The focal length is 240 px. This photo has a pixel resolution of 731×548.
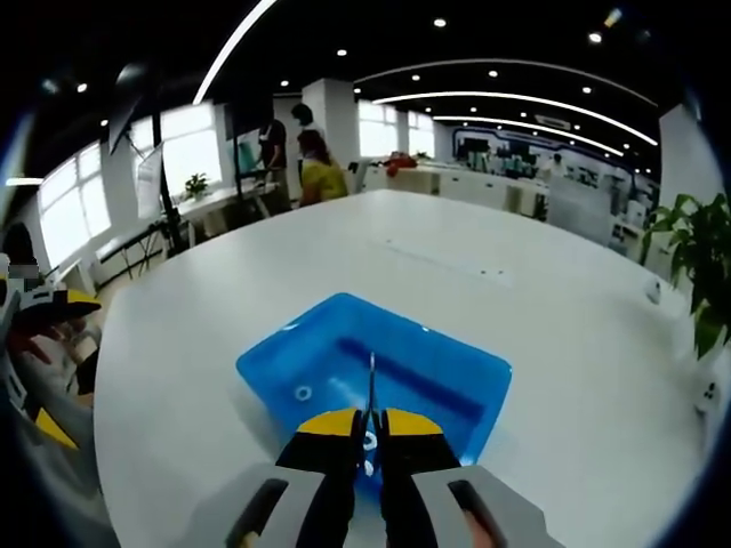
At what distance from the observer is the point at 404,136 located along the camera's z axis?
16.326ft

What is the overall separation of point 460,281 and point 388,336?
19.2 centimetres

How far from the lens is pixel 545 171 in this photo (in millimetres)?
3293

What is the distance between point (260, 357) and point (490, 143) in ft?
19.014

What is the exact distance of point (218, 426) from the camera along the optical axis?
0.156 m

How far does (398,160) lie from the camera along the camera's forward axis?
8.912ft

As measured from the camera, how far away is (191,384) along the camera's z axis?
0.625 ft

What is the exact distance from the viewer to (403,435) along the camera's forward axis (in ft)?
0.245

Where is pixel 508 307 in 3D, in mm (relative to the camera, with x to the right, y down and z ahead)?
(188, 20, 284)

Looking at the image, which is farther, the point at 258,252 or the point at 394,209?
the point at 394,209

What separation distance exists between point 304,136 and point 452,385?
187.5 centimetres

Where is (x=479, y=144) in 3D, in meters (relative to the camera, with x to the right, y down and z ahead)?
(2.340, -3.119, 4.003)

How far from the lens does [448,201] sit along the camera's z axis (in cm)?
84.5

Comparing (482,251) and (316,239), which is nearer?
(482,251)

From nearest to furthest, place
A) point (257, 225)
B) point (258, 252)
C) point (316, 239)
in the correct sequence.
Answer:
point (258, 252), point (316, 239), point (257, 225)

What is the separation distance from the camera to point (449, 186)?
232.3cm

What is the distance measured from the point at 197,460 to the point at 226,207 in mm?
2714

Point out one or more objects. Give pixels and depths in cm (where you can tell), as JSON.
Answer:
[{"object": "container", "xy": [434, 378], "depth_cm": 18.8}, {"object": "tweezers", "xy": [371, 392]}]
